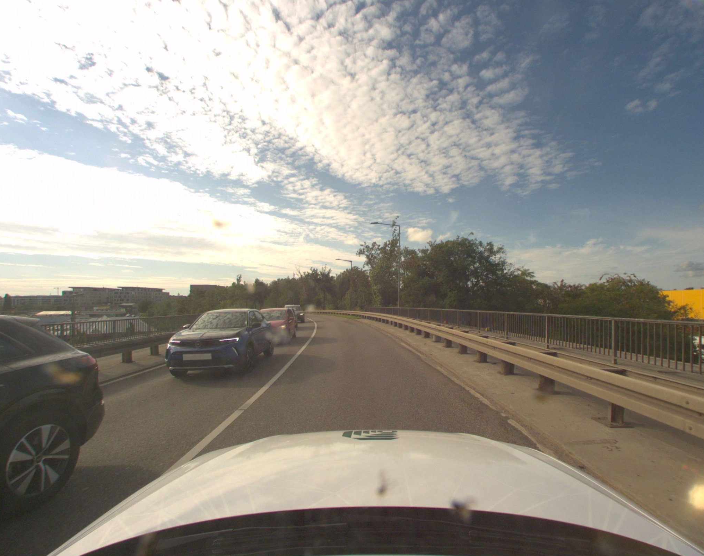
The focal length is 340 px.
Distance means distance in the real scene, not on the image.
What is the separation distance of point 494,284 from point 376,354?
23177mm

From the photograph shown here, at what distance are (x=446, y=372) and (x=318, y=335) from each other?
1009 centimetres

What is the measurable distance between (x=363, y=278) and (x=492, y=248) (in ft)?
57.6

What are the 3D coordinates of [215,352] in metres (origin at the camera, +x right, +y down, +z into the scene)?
(-2.92, 1.57, 7.23)

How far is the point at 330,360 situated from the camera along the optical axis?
893 cm

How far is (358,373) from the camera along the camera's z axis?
715cm

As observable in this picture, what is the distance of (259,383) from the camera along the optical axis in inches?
262

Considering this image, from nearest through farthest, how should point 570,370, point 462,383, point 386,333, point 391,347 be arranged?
point 570,370
point 462,383
point 391,347
point 386,333

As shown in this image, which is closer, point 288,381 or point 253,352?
point 288,381

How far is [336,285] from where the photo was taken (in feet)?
198

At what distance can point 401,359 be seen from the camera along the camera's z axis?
8.82 metres

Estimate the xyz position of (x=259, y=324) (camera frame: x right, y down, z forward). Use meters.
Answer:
(-2.42, 1.21, 8.83)

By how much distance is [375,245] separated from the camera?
147 ft

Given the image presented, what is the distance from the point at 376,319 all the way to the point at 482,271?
38.9ft

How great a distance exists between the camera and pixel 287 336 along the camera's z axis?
13.5 meters

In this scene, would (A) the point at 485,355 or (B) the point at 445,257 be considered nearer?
(A) the point at 485,355

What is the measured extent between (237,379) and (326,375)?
6.16 feet

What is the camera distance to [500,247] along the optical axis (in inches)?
1242

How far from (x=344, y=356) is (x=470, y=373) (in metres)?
3.99

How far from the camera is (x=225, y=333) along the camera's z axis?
7.49 metres

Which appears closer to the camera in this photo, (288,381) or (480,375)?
(480,375)

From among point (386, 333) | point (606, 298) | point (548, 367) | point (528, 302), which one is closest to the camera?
point (548, 367)

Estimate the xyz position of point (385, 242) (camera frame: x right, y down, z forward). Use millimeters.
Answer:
(3881, -3934, 38233)
